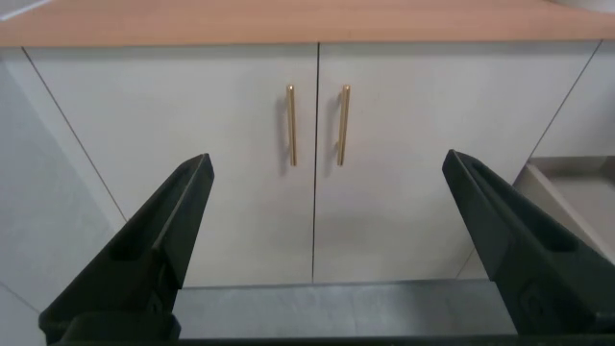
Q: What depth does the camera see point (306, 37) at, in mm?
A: 393
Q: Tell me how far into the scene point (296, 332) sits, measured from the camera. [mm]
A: 838
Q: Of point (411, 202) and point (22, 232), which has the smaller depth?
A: point (22, 232)
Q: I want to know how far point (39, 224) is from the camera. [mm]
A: 426
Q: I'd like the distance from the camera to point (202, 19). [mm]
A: 439
